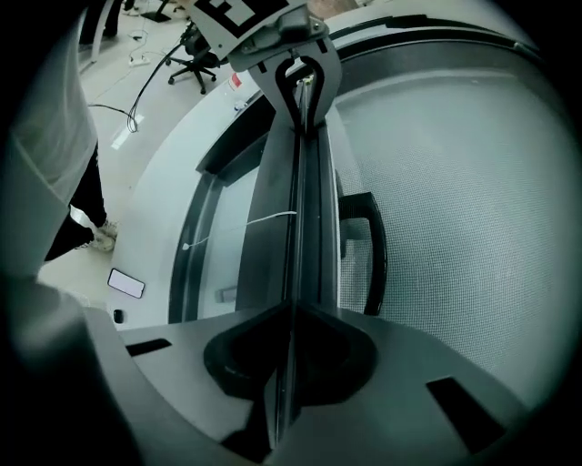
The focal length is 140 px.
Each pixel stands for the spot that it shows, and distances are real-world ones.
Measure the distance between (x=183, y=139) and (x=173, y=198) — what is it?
39.9cm

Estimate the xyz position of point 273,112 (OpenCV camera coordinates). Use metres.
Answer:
(-0.064, -0.406, 0.368)

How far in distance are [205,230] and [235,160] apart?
1.257 ft

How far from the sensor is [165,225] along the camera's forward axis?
21.36 inches

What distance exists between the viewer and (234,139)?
0.48 m

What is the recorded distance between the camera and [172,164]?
0.57m

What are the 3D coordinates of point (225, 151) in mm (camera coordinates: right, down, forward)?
(-308, -377, 536)

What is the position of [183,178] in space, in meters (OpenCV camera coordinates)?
(-0.604, -0.305, 0.611)

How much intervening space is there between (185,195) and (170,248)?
0.29 m

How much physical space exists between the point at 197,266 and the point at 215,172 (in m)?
0.51

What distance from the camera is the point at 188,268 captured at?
56.6 cm

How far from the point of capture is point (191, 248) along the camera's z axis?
0.59m

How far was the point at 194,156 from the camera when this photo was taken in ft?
2.14

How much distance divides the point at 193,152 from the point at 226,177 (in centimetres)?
30.1

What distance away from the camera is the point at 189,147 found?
0.64 m

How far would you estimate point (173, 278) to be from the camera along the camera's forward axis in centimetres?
51.2

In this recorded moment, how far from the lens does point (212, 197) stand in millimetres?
682
